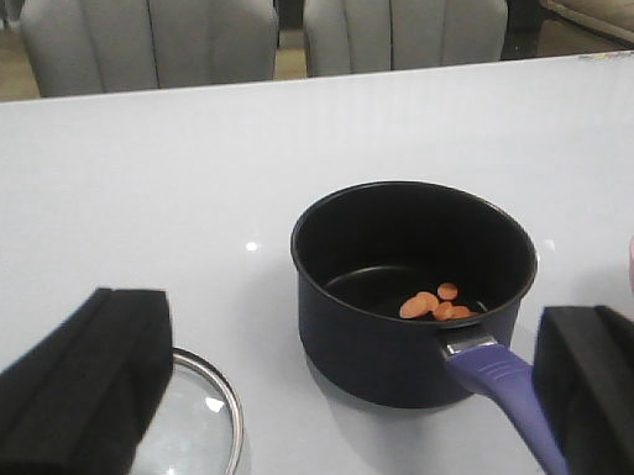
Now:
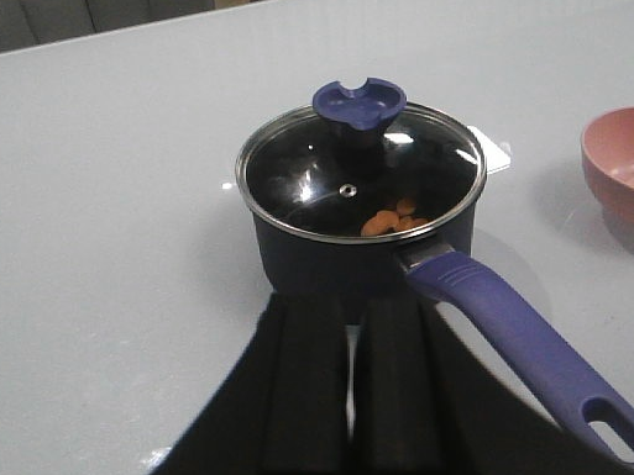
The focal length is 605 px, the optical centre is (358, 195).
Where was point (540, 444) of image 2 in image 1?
on the gripper
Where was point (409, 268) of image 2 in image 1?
[449, 354]
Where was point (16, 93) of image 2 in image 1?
[81, 136]
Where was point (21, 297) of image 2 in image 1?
hidden
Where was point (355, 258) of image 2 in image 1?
[394, 337]
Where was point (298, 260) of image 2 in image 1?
[335, 332]
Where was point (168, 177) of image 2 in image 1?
[213, 232]
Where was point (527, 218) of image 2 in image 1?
hidden
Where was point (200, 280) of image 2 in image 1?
[232, 339]
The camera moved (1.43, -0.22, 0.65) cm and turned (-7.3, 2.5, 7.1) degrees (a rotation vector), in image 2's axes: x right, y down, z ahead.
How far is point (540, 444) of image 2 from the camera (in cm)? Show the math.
Match in image 1: it moves with the camera, so can't triangulate
Estimated depth ≈ 7.3 cm
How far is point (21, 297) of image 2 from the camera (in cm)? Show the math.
Match in image 1: hidden, so can't triangulate
Estimated depth ≈ 45.2 cm
